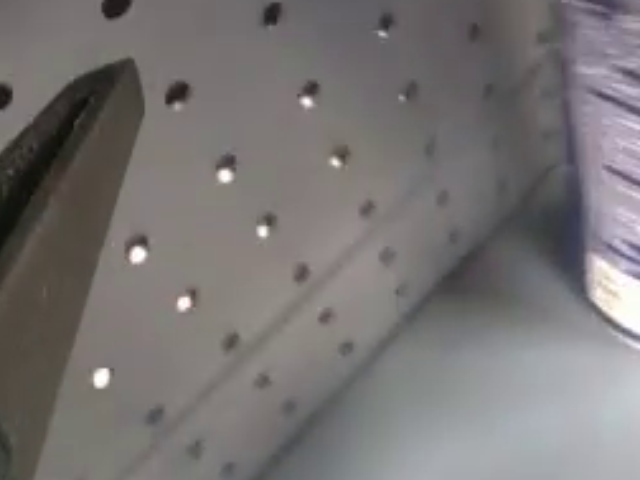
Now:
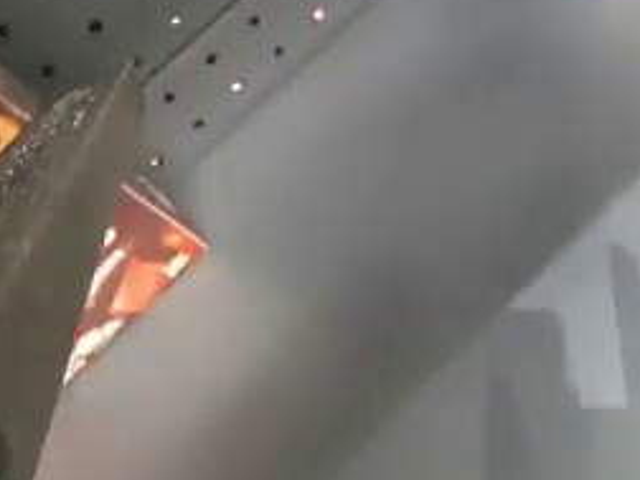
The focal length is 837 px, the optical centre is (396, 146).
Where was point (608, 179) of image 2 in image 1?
out of view
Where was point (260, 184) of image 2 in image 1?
out of view
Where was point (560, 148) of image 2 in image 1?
out of view
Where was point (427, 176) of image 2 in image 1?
out of view
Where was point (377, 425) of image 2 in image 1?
out of view
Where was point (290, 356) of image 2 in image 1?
out of view
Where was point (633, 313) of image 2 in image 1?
out of view
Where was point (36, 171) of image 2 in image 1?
on the gripper
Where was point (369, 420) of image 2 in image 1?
out of view
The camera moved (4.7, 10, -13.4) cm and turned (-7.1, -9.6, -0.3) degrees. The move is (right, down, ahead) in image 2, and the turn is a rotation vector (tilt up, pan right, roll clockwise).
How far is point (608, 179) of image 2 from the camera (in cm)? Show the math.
Same point in image 1: out of view, so can't triangulate
Estimated depth ≈ 31.6 cm
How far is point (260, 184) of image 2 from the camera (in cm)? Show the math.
Same point in image 1: out of view, so can't triangulate
Estimated depth ≈ 36.3 cm
